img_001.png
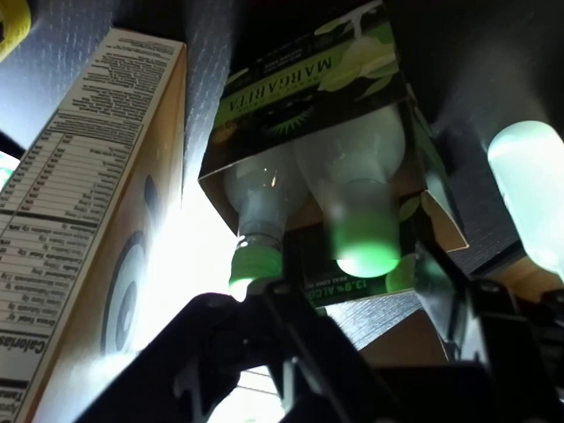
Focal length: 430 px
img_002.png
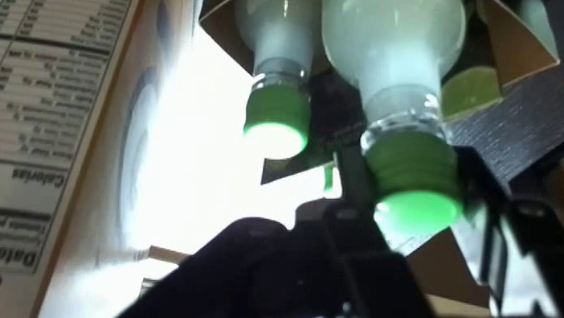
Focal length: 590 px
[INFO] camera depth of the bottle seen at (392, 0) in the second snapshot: 19 centimetres
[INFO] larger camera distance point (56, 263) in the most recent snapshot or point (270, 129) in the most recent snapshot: point (270, 129) in the most recent snapshot
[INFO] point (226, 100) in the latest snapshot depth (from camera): 45 centimetres
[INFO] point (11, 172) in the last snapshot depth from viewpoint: 16 centimetres
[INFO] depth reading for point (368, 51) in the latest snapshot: 19 centimetres
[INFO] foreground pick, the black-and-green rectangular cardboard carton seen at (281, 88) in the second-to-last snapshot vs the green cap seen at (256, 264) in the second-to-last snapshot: the green cap
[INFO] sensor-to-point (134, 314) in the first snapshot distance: 23 centimetres
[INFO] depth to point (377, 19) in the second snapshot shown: 19 centimetres
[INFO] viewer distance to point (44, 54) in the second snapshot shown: 19 centimetres
